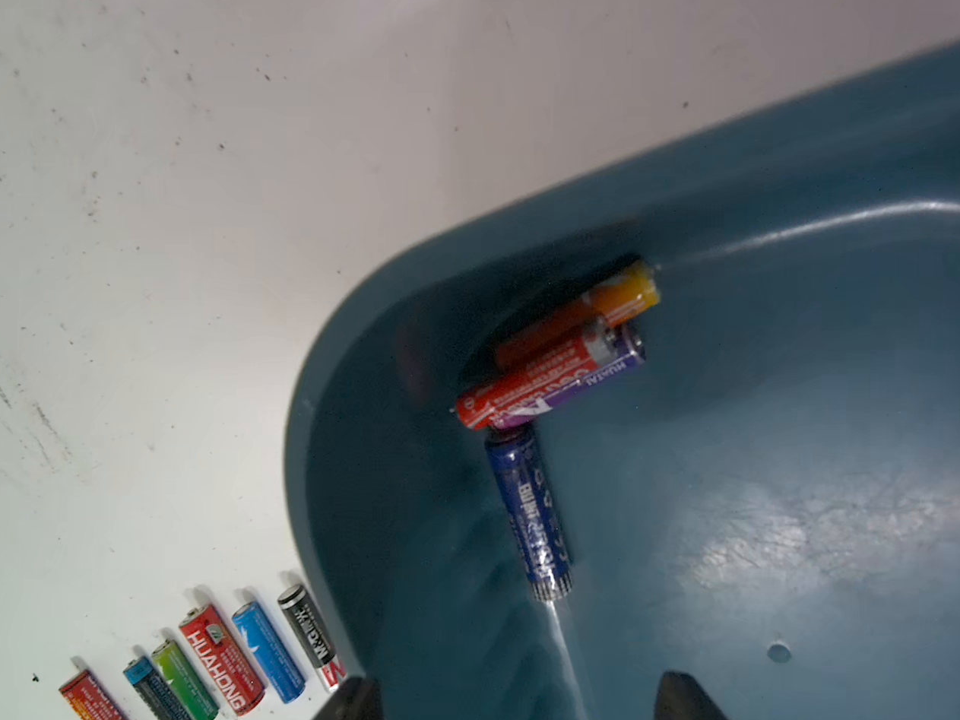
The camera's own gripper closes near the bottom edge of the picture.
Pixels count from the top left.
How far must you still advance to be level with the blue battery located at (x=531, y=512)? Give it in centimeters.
Approximately 5.6 cm.
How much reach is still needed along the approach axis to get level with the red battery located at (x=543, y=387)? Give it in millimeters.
Approximately 54 mm.
